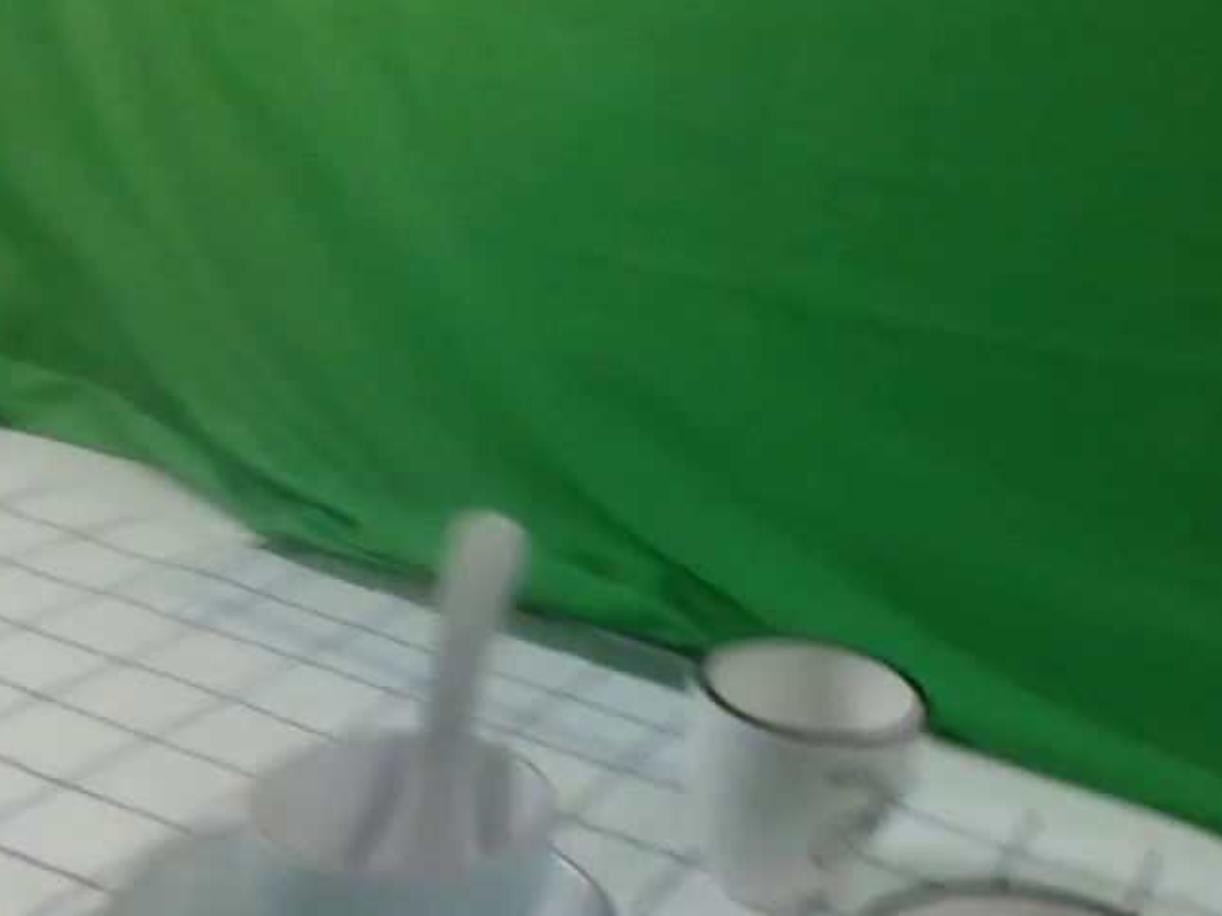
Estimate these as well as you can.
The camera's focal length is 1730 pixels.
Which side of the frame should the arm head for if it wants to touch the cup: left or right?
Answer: right
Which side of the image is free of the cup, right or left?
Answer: left
